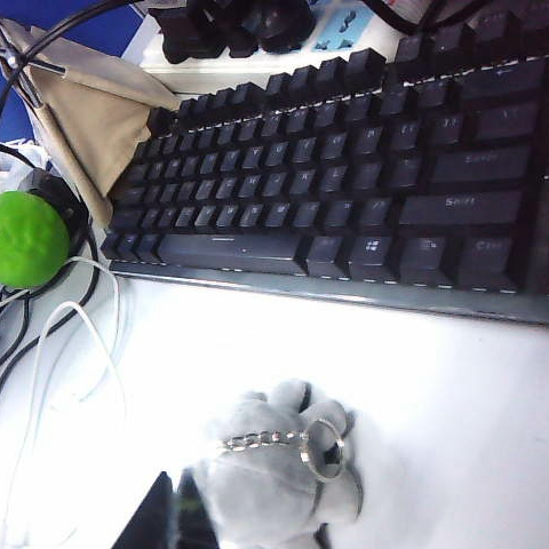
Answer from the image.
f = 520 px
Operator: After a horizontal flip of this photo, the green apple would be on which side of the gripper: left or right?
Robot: right
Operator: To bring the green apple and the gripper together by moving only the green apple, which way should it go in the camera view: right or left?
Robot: right
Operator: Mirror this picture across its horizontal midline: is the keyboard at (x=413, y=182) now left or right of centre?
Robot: right
